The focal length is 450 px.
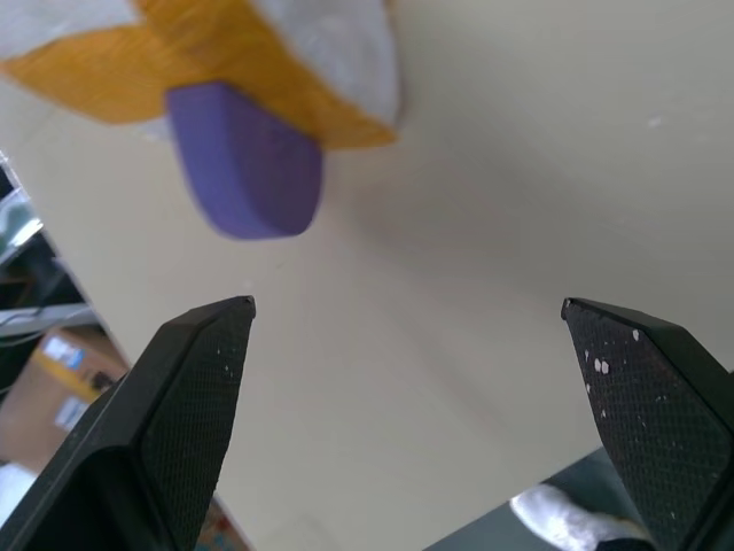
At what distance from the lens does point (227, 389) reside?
0.085 meters

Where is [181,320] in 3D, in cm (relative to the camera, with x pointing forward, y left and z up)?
(7.9, 3.2, -0.8)

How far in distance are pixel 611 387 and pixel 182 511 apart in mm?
76

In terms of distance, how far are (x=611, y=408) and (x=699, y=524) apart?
0.023 meters

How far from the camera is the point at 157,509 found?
0.061 meters

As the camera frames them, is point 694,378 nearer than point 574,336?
Yes

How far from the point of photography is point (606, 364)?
8.6cm

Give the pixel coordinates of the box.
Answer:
(229, 59)

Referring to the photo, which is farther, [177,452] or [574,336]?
[574,336]

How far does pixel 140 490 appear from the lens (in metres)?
0.059

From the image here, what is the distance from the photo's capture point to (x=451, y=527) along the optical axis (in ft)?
0.900

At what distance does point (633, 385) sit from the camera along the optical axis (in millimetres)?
77

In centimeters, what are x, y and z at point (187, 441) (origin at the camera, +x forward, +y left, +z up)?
(6.8, 2.7, -2.5)

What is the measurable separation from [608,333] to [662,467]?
25 millimetres

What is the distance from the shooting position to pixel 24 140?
33.5 cm

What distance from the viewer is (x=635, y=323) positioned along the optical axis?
0.078 meters

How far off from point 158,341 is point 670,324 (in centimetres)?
8.6
